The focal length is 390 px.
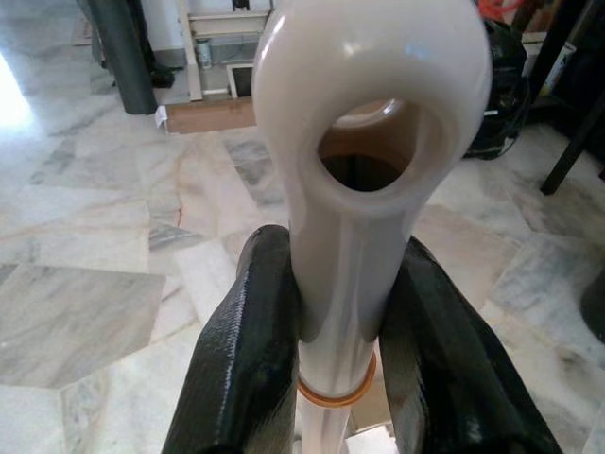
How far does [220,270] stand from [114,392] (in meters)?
0.35

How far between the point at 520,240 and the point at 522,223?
8.0 cm

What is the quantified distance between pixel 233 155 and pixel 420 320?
1.32m

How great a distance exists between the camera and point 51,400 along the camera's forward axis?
30.37 inches

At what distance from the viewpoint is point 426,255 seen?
0.259 feet

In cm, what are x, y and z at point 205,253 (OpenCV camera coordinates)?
(-27.6, 7.3, 103.3)

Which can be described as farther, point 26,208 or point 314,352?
point 26,208

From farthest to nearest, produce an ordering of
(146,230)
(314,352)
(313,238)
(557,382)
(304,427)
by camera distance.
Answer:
(146,230) > (557,382) > (304,427) > (314,352) > (313,238)

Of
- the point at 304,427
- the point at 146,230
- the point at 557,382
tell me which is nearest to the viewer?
the point at 304,427

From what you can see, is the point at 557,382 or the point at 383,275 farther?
the point at 557,382

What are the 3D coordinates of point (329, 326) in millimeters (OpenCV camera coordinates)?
(4, 20, 79)

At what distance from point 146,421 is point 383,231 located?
0.85 m

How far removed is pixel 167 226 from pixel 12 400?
0.51m

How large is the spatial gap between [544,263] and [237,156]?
99.9cm

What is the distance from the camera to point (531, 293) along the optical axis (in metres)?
0.99

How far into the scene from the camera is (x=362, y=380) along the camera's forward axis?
9.6 cm

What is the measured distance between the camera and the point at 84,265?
0.99m

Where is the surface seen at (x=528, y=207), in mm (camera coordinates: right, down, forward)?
(703, -62, 1224)

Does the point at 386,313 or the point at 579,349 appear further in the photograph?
the point at 579,349

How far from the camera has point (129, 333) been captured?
34.34 inches

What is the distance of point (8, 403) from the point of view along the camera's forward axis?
766mm

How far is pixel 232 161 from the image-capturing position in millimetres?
1310

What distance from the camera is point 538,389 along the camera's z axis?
0.83 metres
